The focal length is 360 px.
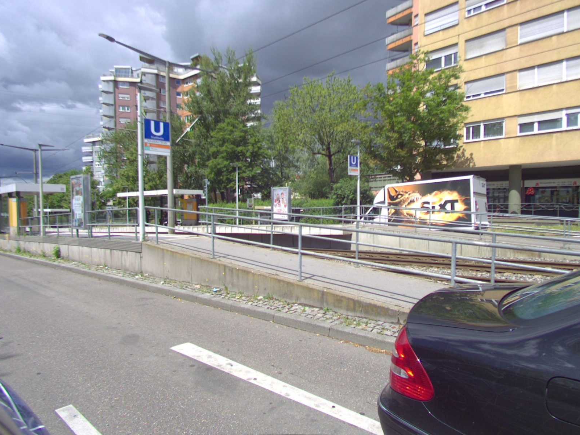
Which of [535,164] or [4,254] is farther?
[535,164]

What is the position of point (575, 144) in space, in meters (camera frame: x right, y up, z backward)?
(16.30, 4.04, -20.46)

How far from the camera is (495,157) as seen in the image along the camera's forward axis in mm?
23419

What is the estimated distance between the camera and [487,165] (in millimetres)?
23782

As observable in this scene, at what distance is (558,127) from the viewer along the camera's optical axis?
69.8 feet

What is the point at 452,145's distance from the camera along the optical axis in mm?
23567

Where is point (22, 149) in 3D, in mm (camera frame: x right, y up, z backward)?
(-28691, 7098, -39101)

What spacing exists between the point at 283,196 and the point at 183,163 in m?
34.6

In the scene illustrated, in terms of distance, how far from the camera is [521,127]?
2258 centimetres

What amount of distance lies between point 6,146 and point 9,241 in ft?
76.0

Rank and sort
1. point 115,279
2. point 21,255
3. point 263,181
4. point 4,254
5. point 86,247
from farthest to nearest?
point 263,181 > point 4,254 > point 21,255 > point 86,247 > point 115,279

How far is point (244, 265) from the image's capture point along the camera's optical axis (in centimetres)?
686

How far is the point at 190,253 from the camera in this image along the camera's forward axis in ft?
26.1

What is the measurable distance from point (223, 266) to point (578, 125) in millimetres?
22964

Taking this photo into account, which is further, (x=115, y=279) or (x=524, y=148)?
(x=524, y=148)

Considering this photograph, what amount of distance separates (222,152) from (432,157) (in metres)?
35.4

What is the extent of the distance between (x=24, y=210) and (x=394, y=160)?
21.7 meters

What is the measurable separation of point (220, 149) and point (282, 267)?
4387 cm

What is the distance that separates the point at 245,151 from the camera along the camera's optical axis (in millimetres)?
48825

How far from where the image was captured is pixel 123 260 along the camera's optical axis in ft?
33.2

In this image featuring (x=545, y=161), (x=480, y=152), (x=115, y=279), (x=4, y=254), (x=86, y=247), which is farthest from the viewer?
(x=480, y=152)

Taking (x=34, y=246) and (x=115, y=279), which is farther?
(x=34, y=246)

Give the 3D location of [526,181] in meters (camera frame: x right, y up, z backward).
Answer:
(16.76, 2.50, -25.37)
